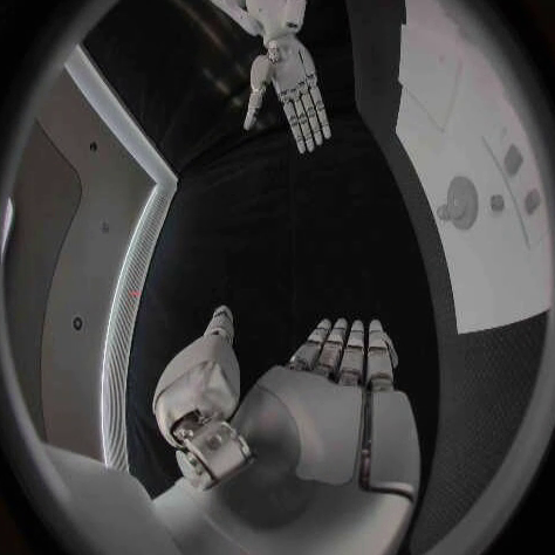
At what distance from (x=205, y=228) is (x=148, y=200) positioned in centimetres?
80.4

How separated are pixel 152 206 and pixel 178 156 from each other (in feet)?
1.517

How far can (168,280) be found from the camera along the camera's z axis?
1.105 m

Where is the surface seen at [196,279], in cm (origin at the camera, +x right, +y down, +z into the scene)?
(-54.5, 1.0, 99.8)

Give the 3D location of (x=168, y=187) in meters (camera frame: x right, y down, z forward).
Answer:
(-1.128, -0.734, 1.329)

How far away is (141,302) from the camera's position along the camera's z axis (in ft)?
3.844

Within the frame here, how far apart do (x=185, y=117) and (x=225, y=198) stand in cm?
66.1

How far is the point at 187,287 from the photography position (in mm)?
1006

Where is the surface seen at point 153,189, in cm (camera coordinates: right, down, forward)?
(-122.5, -69.6, 122.0)

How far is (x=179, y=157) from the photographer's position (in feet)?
3.952

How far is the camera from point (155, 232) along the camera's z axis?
128.4 centimetres

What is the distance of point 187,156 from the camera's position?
1197 mm

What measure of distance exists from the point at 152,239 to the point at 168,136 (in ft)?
2.578

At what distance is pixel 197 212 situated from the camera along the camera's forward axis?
1.170 metres

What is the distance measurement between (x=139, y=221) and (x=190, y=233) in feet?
2.036

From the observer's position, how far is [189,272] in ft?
3.411

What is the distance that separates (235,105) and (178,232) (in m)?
0.916

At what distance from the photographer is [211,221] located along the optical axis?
107.9cm
